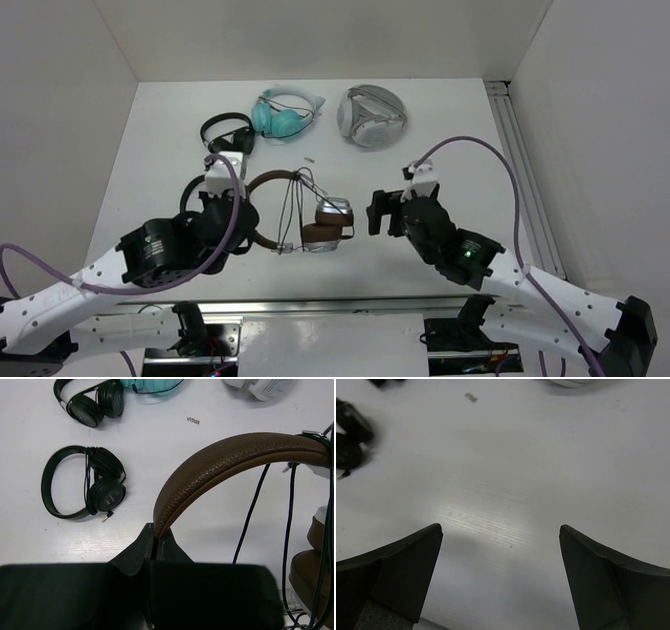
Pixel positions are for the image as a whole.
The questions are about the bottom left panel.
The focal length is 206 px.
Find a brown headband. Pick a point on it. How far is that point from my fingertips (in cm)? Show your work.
Where the fingertips would meet: at (158, 529), depth ≈ 14.9 cm
Brown headband: at (235, 451), depth ≈ 10.4 cm
Ahead = object depth - fingertip depth = 10.4 - 14.9 = -4.5 cm
Right of the fingertips ≈ 4.1 cm
Down from the fingertips ≈ -4.4 cm
Straight-line distance = √(ahead² + right² + down²) = √((-4.5)² + 4.1² + (-4.4)²) = 7.5 cm
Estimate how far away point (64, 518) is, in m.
0.377
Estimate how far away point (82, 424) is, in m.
0.461
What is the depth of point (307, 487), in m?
0.443
